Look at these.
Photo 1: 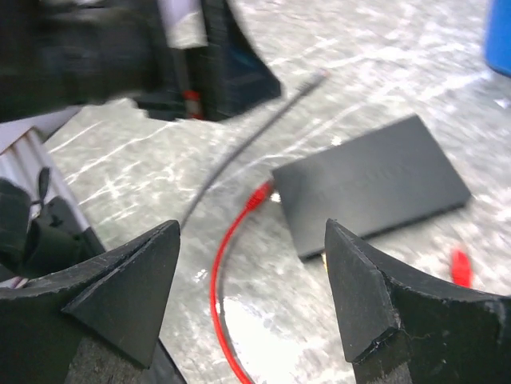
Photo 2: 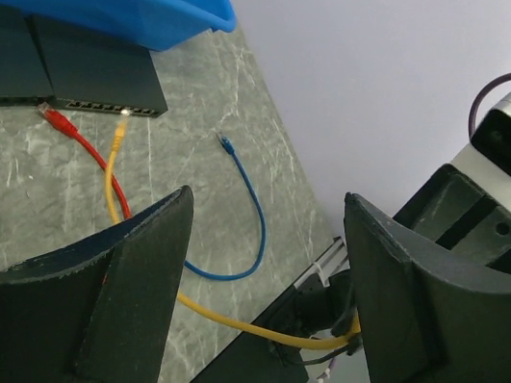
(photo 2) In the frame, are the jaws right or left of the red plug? Right
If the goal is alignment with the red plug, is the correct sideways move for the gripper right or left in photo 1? Right
